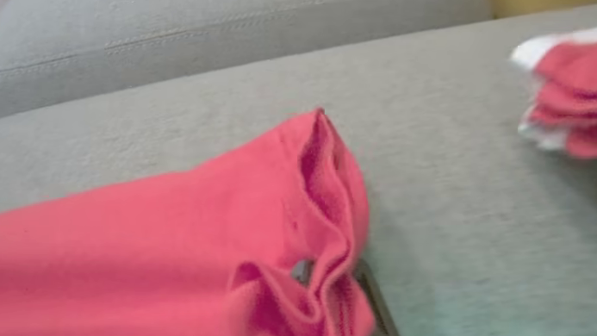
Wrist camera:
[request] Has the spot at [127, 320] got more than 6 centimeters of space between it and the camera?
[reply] Yes.
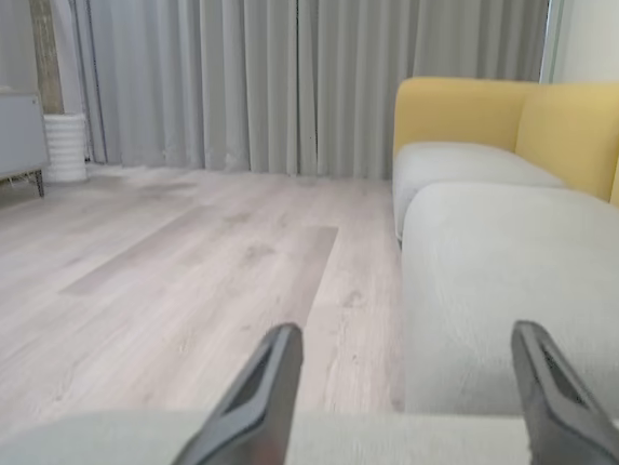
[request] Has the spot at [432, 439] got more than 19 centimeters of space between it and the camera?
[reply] Yes.
